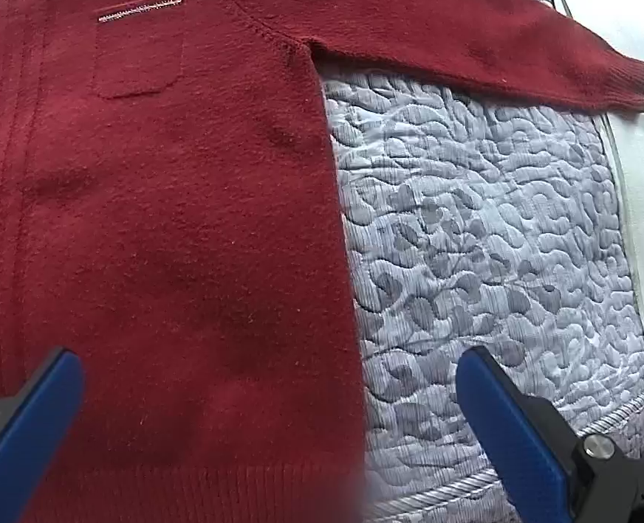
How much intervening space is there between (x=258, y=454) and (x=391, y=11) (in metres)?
0.375

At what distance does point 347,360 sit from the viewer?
0.978ft

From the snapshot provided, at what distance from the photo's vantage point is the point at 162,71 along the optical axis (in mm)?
341

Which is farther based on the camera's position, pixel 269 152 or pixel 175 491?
pixel 269 152

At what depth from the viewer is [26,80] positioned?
33.1 centimetres

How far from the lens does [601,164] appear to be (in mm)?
390

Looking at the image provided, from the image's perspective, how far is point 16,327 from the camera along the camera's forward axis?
27.5 centimetres

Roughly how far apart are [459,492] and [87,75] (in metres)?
0.457

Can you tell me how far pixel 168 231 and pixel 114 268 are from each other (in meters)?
0.048

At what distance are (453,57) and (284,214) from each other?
0.215 metres

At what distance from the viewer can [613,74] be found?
391mm

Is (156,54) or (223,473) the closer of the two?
(223,473)

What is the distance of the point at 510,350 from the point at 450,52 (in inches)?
10.26

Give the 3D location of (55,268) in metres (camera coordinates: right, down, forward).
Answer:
(-0.196, 0.008, 0.293)

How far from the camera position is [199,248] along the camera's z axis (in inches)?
12.26

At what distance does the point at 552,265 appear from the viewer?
13.77 inches

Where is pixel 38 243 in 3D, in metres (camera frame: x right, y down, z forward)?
(-0.215, -0.011, 0.296)

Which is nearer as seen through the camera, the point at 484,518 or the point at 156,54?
the point at 484,518

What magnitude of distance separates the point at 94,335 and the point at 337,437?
0.182 meters

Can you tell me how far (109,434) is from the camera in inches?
10.95

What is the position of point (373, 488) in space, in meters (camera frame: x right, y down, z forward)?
(0.039, 0.160, 0.290)
